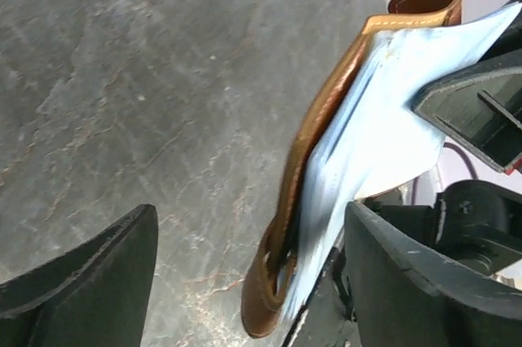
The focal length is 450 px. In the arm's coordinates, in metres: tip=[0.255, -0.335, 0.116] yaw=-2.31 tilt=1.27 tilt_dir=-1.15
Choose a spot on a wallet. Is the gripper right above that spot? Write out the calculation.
Wallet: at (432, 0)
Spot straight below the gripper: (250, 213)
Gap right in the picture ≈ 0.045 m
Gap up in the picture ≈ 0.080 m
Picture right, in the arm's axes = (cos(yaw), sin(yaw)) = (cos(-2.31), sin(-2.31)) = (-0.674, -0.739)
Picture up, in the arm's axes = (-sin(yaw), cos(yaw)) = (0.739, -0.674)
Move = gap right * picture right + gap up * picture up = 0.045 * (-0.674, -0.739) + 0.080 * (0.739, -0.674) = (0.029, -0.087) m
Target = tip + move = (0.255, -0.335) + (0.029, -0.087) = (0.284, -0.422) m
Length of the move = sqrt(0.029^2 + (-0.087)^2) = 0.092 m
Lined up (within 0.02 m)? 0.092 >= 0.02, so no
